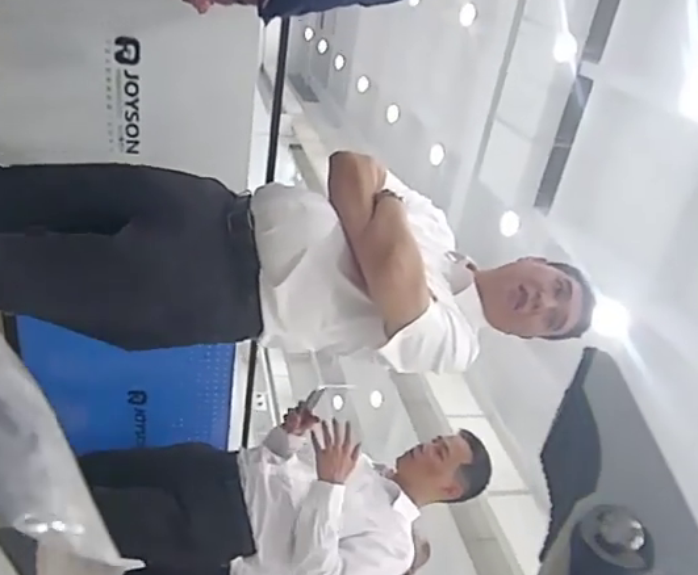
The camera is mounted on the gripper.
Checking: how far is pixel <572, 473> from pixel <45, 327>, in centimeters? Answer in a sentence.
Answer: In the real scene, pixel <572, 473> and pixel <45, 327> are separated by 268 centimetres, point to point.
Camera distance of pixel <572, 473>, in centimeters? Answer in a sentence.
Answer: Along the camera's viewing axis, pixel <572, 473> is 11 centimetres out.
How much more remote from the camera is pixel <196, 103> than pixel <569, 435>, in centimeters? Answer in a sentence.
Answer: The depth gap between pixel <569, 435> and the farther pixel <196, 103> is 209 centimetres.
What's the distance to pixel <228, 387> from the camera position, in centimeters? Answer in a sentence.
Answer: From the lens, pixel <228, 387> is about 280 centimetres away.
